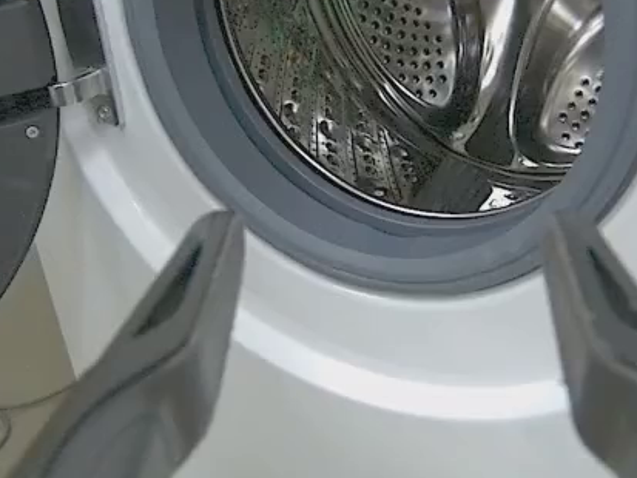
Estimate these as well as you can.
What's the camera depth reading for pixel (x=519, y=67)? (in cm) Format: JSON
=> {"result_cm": 76.2}
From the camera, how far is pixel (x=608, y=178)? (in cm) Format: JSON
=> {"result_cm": 37.6}
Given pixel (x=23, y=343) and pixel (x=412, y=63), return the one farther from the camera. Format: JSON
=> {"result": "pixel (x=23, y=343)"}
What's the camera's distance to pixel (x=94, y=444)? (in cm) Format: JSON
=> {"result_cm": 7.7}
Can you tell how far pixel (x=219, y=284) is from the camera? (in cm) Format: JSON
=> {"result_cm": 10.0}
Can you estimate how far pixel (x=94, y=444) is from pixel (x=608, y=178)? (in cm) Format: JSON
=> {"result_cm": 34.8}
